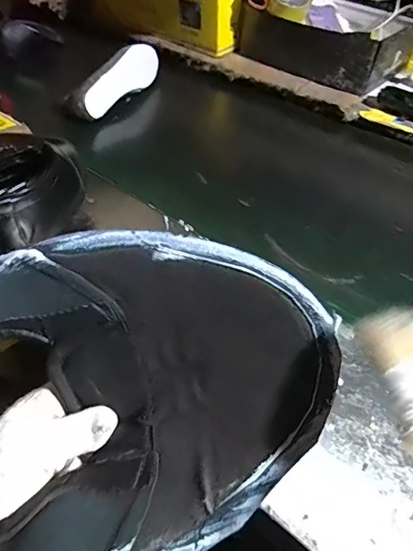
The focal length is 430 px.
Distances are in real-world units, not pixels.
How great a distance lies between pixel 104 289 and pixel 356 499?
272 millimetres

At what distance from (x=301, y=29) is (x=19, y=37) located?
628 millimetres

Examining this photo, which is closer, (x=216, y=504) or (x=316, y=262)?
(x=216, y=504)

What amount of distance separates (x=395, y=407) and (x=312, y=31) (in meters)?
0.861

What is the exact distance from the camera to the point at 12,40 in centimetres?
95.4

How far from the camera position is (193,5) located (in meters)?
0.919

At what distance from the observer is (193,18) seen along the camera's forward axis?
0.928 metres

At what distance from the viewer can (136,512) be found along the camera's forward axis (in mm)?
246

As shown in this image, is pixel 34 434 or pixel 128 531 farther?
pixel 34 434

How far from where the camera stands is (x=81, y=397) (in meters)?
0.289

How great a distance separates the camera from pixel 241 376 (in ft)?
0.892

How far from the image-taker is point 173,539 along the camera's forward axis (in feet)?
0.779

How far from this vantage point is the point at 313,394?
257 mm

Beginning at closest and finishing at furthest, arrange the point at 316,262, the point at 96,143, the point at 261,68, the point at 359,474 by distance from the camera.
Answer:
the point at 359,474 → the point at 316,262 → the point at 96,143 → the point at 261,68

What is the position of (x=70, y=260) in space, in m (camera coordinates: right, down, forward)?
(-0.079, -0.009, 0.248)

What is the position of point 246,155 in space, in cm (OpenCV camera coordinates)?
(7.6, -22.7, 81.0)

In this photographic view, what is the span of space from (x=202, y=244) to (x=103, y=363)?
104 mm

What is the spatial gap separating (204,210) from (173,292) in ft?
1.783

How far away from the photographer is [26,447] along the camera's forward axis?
265mm

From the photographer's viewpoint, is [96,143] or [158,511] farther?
[96,143]

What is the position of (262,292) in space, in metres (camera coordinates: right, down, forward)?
(0.035, 0.011, 0.265)

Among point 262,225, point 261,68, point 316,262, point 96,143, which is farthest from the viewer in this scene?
point 261,68

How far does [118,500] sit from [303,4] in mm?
942
